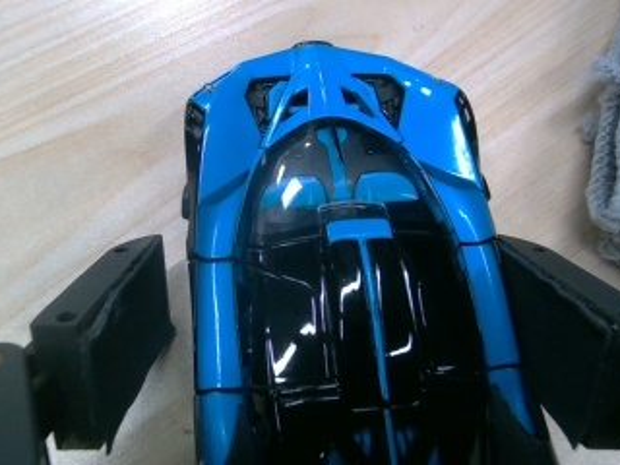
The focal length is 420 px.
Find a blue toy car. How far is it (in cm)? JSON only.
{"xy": [357, 336], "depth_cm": 6.5}
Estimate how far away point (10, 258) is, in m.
0.109
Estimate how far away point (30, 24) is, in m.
0.135
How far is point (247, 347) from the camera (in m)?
0.070
